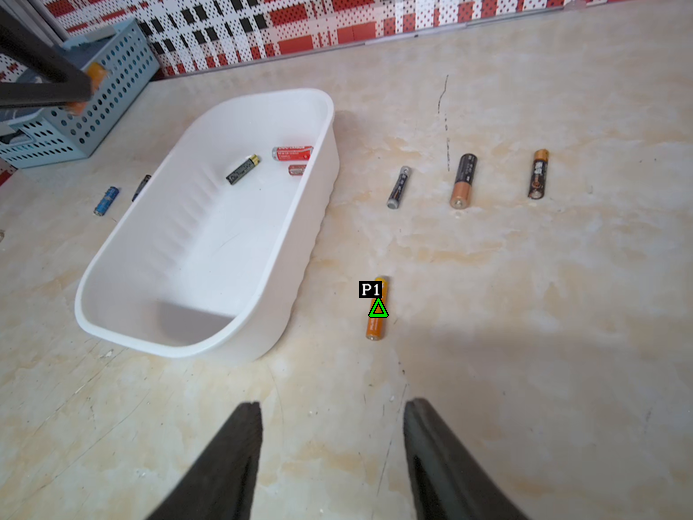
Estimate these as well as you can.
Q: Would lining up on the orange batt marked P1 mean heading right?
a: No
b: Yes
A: b
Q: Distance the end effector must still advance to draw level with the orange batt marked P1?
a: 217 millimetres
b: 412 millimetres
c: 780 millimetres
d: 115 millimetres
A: d
